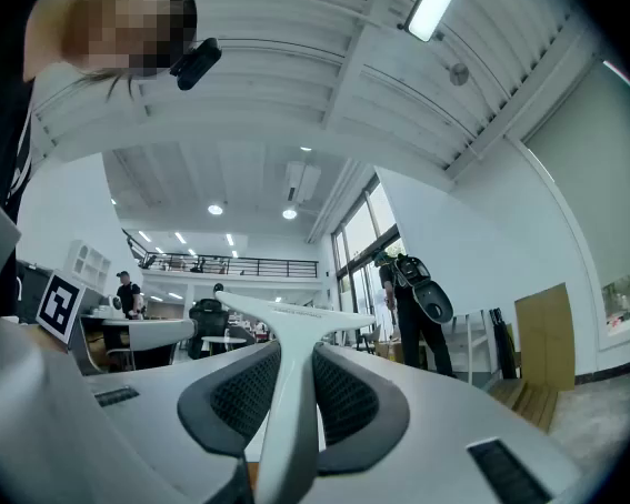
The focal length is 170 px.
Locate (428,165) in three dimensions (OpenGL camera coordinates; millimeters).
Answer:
(1479, 1110, -1842)

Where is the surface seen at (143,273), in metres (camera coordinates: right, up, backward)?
(-6.835, -0.835, -4.738)

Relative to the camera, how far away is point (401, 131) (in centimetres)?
157.3

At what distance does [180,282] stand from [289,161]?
233.93 inches

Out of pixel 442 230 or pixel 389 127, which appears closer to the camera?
pixel 389 127

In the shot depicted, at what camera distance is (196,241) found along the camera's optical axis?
243.21 inches

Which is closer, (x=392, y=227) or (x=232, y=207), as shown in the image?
(x=392, y=227)

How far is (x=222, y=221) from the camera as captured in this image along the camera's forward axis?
6307mm

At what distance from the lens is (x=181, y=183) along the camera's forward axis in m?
4.739

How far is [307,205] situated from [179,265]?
5800 mm

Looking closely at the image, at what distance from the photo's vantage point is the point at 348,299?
5394 mm

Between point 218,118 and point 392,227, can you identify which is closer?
point 218,118

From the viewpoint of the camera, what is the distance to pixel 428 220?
2.449 metres

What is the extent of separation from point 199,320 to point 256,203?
5.371 m

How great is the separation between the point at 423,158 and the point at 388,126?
2.467ft

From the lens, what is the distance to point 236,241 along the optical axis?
677.2cm

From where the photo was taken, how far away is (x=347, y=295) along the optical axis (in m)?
5.496

